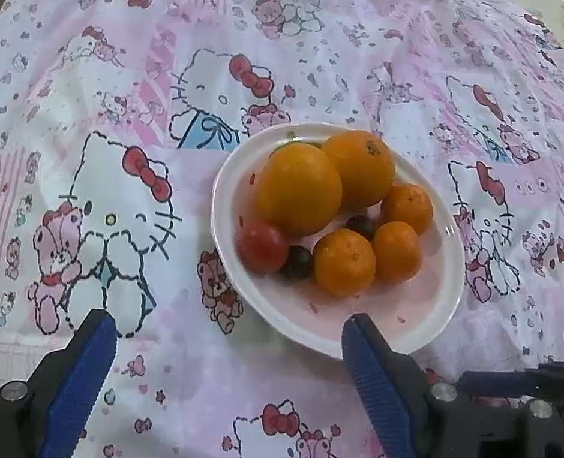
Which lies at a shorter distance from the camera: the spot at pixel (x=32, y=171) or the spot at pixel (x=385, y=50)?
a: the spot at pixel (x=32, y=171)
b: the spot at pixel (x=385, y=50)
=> a
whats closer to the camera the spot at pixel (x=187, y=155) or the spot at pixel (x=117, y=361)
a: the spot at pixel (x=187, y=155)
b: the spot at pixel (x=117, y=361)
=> b
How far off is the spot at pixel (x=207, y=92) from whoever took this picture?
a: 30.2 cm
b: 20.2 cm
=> a
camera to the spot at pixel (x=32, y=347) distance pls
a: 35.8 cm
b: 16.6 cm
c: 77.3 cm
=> b
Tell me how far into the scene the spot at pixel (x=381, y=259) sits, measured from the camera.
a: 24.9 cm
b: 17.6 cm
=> a
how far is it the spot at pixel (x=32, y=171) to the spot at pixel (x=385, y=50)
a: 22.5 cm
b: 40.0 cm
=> b
